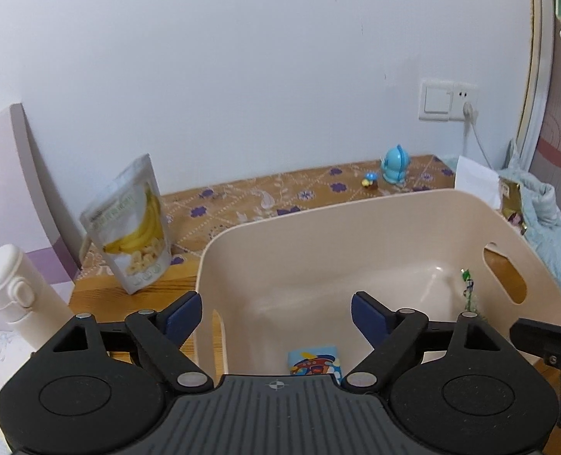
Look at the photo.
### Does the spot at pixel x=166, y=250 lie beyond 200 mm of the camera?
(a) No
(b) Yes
(b) Yes

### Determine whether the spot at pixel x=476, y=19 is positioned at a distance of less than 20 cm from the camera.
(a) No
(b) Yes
(a) No

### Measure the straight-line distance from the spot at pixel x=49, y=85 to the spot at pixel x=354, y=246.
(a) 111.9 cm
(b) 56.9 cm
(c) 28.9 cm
(b) 56.9 cm

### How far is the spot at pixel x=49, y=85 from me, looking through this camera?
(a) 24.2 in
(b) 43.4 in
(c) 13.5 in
(c) 13.5 in

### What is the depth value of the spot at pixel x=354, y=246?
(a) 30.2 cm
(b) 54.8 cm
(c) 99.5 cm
(a) 30.2 cm

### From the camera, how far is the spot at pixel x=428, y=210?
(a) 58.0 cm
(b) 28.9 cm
(b) 28.9 cm

